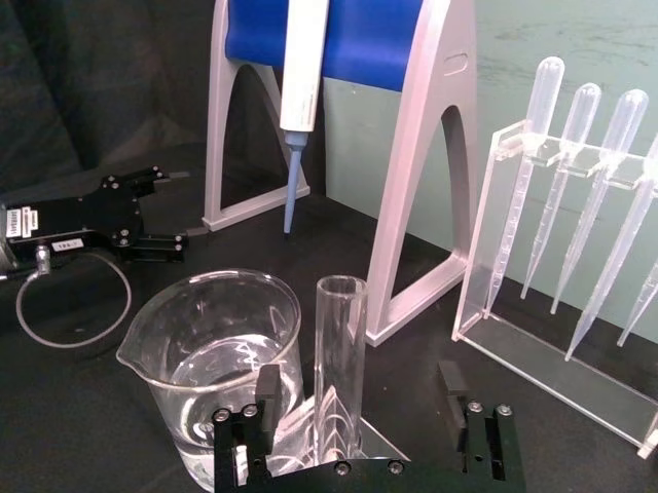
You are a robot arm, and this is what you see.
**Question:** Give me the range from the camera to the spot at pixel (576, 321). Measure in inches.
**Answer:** 14.9

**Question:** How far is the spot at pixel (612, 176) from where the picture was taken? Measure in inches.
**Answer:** 9.1

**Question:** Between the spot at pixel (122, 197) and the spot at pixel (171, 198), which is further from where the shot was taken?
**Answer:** spot at pixel (171, 198)

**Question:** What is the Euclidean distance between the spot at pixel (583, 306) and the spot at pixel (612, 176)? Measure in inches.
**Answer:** 22.8

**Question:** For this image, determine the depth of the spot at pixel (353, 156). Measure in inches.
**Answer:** 37.8

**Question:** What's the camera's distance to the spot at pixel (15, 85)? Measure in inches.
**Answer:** 23.6

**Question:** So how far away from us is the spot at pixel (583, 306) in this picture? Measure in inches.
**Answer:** 28.0

